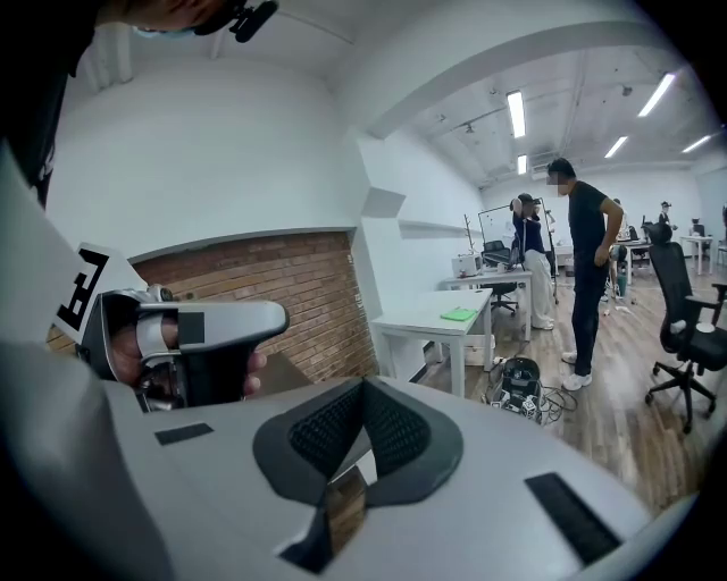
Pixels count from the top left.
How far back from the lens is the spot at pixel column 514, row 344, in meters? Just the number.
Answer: 1.471
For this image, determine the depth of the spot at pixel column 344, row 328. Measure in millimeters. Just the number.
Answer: 1225
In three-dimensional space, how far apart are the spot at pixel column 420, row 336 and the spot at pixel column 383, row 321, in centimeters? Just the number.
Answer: 27.2
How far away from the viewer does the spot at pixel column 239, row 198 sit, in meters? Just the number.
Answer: 0.681
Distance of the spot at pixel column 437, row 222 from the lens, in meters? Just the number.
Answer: 2.003
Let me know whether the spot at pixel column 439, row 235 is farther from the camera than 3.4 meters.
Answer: no
